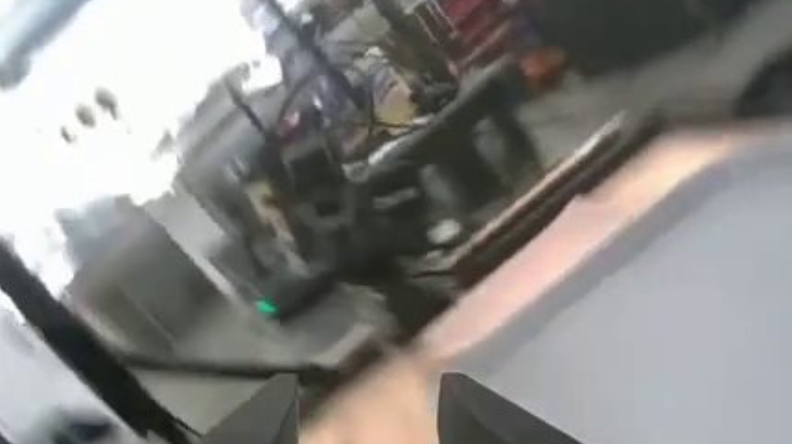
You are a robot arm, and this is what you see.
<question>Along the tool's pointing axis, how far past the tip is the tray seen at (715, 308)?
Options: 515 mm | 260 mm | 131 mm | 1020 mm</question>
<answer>260 mm</answer>
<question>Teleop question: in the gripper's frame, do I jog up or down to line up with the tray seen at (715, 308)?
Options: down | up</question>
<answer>down</answer>
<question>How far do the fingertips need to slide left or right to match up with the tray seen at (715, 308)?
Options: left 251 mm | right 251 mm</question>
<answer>right 251 mm</answer>
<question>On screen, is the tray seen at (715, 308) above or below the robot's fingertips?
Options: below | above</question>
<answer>above</answer>
